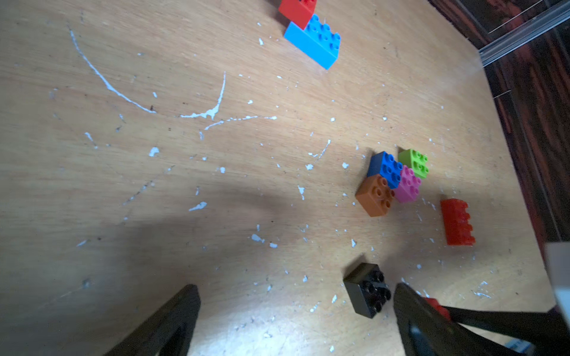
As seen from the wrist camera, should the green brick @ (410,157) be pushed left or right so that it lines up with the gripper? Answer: left
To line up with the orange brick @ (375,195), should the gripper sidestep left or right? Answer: right
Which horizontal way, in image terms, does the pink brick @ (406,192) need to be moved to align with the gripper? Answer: left
